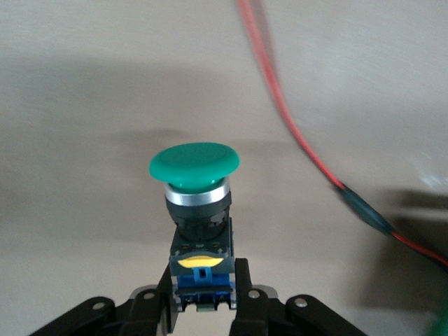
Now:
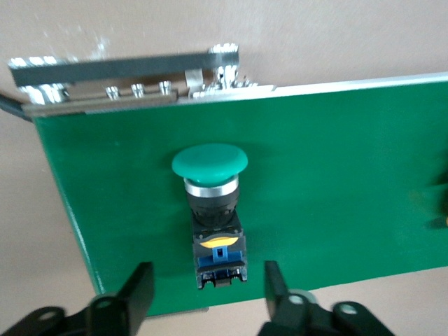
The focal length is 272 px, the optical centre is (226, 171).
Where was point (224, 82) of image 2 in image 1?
out of view
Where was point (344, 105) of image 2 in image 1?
out of view
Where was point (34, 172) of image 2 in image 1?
[331, 262]
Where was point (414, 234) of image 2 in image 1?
out of view
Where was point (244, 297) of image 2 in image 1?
out of view
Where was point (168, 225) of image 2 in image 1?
out of view
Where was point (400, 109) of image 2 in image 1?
out of view
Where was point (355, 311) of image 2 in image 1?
on the gripper
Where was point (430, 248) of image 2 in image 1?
out of view
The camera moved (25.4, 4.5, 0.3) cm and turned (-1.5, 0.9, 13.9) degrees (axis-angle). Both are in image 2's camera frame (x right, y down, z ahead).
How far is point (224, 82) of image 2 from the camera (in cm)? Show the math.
In image 1: out of view, so can't triangulate
Depth ~ 17.6 cm
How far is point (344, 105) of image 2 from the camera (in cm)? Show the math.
In image 1: out of view, so can't triangulate
Depth ~ 15.6 cm
